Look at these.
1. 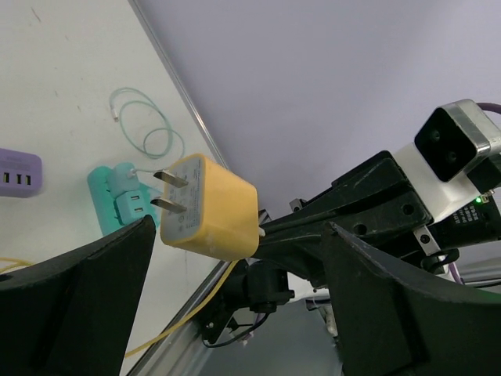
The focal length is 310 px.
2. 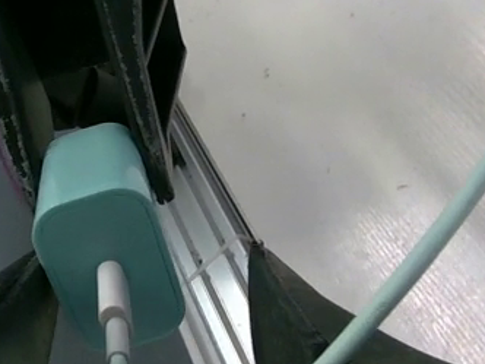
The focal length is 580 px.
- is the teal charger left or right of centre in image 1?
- Left.
